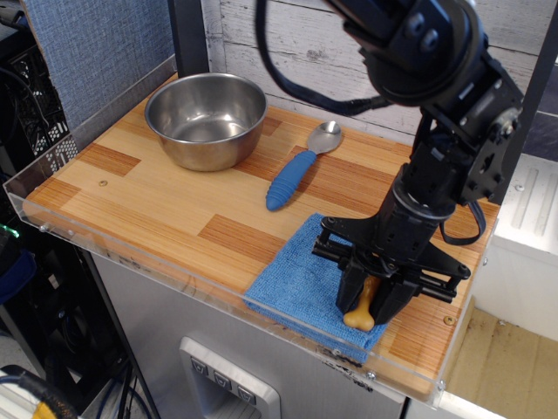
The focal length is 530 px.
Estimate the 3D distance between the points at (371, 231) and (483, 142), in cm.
10.7
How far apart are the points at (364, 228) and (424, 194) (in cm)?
5.9
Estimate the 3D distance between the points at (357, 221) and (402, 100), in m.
0.15
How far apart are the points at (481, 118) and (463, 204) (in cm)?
6.7
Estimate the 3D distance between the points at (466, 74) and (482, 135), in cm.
7.1
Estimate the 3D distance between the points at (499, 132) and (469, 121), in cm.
2.6
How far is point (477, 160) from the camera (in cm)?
28.1
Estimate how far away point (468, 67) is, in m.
0.21
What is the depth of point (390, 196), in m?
0.36
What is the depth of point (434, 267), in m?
0.35
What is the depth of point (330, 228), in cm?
35.1
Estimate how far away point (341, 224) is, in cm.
35.6
